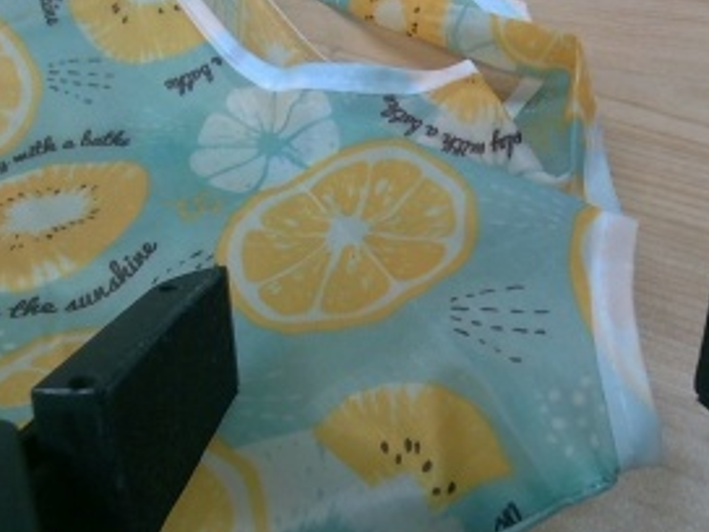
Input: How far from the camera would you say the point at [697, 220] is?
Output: About 5.4 inches from the camera.
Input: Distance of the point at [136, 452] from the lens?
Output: Roughly 2.8 inches from the viewpoint.
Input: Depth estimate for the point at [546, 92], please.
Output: It's about 6.0 inches away.
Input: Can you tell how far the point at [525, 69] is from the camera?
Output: Depth: 6.1 inches.
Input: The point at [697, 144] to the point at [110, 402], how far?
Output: Roughly 6.1 inches in a straight line.
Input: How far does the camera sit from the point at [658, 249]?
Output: 5.4 inches or so.
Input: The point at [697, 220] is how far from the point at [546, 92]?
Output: Around 2.1 inches.
